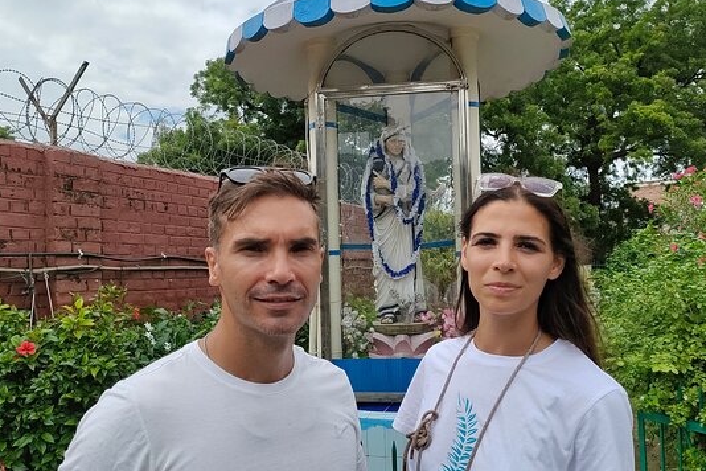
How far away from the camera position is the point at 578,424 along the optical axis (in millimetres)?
1274

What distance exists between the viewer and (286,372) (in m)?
1.34

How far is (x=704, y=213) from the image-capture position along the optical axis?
611cm

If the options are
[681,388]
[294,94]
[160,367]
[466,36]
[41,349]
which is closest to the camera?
[160,367]

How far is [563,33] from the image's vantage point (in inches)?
160

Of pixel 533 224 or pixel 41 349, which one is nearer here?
pixel 533 224

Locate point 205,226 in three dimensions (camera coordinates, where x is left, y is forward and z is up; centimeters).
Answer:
(140, 572, 8)

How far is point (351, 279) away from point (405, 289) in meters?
0.42

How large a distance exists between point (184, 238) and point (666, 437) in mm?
4140

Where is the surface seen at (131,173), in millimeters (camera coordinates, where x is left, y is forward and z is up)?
(1816, 4955, 502)

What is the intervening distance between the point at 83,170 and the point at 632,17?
16.1 m

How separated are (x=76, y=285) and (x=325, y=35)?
2.47 meters

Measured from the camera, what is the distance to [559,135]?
13933 mm

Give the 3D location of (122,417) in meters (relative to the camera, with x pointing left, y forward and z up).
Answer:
(0.44, 1.13, -0.34)

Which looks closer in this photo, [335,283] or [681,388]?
[681,388]

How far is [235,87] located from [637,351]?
12602mm

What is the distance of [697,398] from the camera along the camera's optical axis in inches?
91.7

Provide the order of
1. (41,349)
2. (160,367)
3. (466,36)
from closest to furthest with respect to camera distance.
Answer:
(160,367) → (41,349) → (466,36)

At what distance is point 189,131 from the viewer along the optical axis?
6654mm

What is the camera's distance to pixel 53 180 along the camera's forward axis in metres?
4.19

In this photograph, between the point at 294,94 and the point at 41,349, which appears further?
the point at 294,94

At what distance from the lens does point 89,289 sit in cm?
438

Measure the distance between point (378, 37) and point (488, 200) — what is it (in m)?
3.14
